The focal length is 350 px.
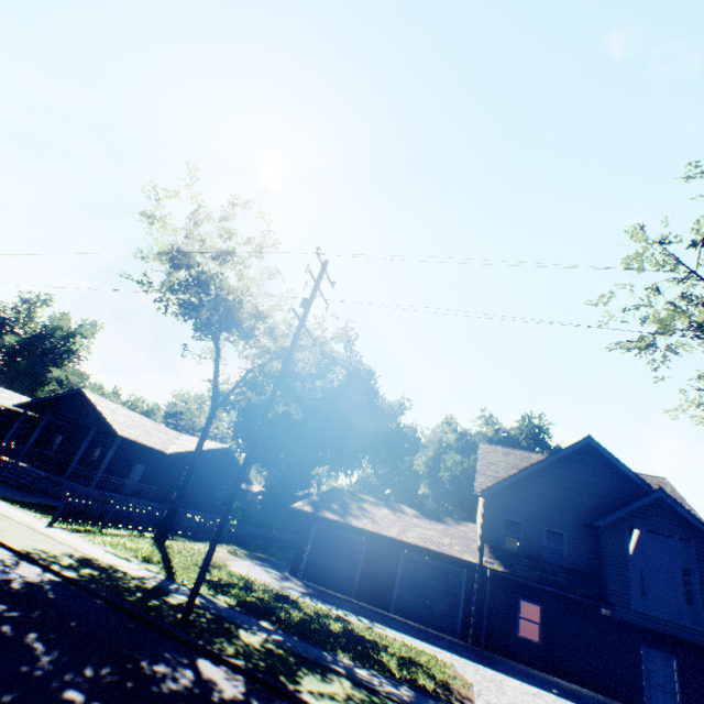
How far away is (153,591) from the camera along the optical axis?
10422 mm

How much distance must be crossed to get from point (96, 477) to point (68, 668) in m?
19.1

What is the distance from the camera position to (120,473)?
27.1 meters

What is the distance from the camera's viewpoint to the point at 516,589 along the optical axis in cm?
1753

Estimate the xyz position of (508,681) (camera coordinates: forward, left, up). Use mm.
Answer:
(12820, -5709, -11999)

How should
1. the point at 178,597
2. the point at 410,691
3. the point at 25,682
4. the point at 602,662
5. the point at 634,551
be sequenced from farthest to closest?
1. the point at 634,551
2. the point at 602,662
3. the point at 178,597
4. the point at 410,691
5. the point at 25,682

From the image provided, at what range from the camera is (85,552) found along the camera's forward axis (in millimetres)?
12148

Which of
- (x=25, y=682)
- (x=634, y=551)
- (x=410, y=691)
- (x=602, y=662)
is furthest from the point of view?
(x=634, y=551)

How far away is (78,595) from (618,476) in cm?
2328

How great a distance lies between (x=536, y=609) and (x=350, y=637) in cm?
1968

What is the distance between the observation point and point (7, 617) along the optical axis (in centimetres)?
681

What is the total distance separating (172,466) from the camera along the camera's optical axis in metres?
26.6

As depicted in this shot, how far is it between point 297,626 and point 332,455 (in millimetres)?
41485

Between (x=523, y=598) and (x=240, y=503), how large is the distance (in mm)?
36278

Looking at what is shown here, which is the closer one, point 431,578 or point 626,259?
point 626,259

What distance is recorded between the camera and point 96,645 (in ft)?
22.4

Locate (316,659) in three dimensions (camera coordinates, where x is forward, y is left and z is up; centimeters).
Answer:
(913, 93, -798)

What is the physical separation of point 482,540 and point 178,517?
696 inches

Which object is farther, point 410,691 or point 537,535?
point 537,535

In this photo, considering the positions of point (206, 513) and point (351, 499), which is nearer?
point (351, 499)

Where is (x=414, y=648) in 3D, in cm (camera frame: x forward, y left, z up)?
(1305, -230, -1099)

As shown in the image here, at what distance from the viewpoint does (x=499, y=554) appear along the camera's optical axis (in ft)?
59.1

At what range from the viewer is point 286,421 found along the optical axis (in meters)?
45.8
